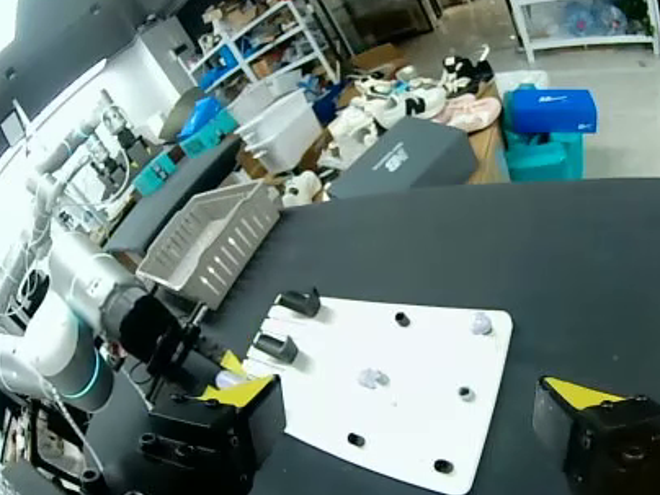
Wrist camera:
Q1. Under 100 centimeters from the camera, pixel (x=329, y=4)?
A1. No.

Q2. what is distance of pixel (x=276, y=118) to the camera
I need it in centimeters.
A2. 181.1

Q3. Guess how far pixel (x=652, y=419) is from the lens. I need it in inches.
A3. 1.7

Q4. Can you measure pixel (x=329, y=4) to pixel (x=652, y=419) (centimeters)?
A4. 377.8

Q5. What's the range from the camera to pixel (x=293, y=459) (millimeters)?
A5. 289

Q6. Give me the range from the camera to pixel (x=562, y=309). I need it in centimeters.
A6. 23.5

